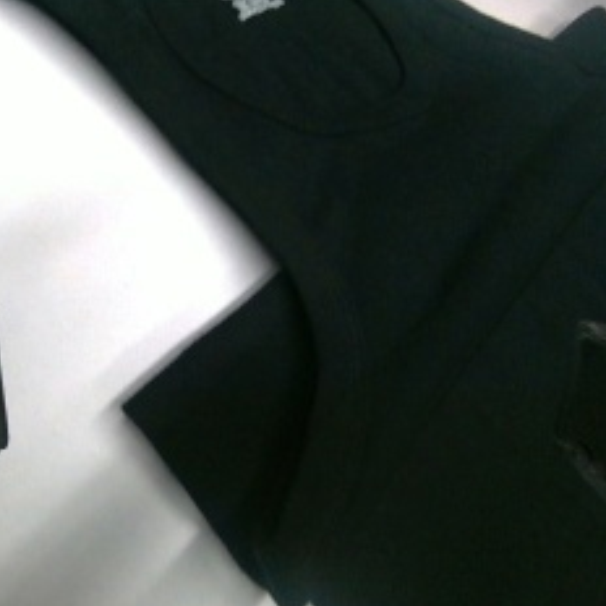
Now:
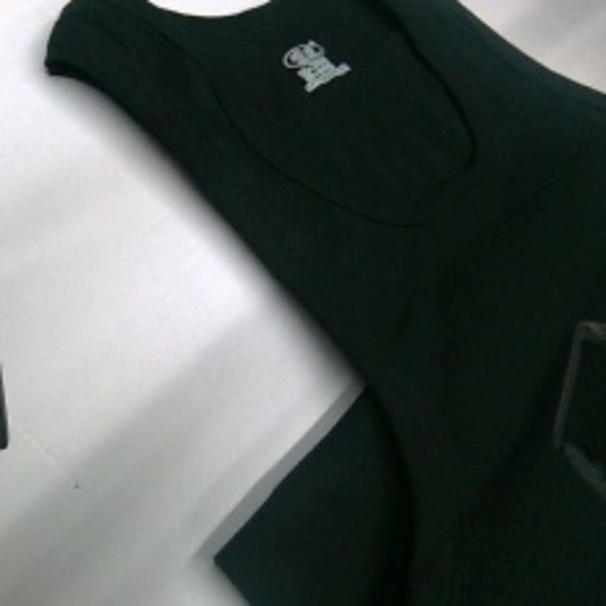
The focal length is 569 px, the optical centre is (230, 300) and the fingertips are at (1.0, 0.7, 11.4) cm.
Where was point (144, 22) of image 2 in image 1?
out of view
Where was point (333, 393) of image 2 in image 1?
[250, 274]
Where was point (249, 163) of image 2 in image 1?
[178, 74]
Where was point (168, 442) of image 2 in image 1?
[85, 309]
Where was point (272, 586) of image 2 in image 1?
[180, 435]
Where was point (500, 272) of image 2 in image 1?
[418, 177]
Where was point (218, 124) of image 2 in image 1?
[149, 40]
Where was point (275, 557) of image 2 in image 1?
[183, 410]
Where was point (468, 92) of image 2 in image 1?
[399, 27]
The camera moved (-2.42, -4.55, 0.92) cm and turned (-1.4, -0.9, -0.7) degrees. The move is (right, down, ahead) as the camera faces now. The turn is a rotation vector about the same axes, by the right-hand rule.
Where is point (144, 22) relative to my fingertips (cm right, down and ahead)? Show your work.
In image 1: out of view, so can't triangulate
Estimated depth ~ 23.7 cm
Right of the camera = (x - centre x) * depth / focal length = (144 - 230) * 23.7 / 569 = -3.6 cm
Down from the camera = (y - centre y) * depth / focal length = (22 - 300) * 23.7 / 569 = -11.6 cm
Offset = (right, down, depth) - fingertips = (-3.6, -11.6, 23.7) - (1.0, 0.7, 11.4) = (-4.6, -12.3, 12.3) cm
Between the fingers? no
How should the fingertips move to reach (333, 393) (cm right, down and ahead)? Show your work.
In image 1: (250, 274)
Lens distortion: small
Without the rotation = (250, 274) rotated by (1.4, 0.9, 0.7) degrees = (259, 260)
Parallax in y = 260 - 393 = -133 px
Pixels from centre = 260 - 300 = -40 px
Depth = (focal length * move down - pixels from centre * move ahead) / parallax = (569 * (-4.55) - (-40) * 0.92) / (-133) = (-2588.95 - (-36.8)) / (-133) = -2552.15 / (-133) = 19.2 cm
Right of the camera = (x - centre x) * depth / focal length = (333 - 230) * 19.2 / 569 = 3.5 cm
Down from the camera = (y - centre y) * depth / focal length = (393 - 300) * 19.2 / 569 = 3.1 cm
Offset = (right, down, depth) - fingertips = (3.5, 3.1, 19.2) - (1.0, 0.7, 11.4) = (2.5, 2.4, 7.8) cm
Between the fingers? no
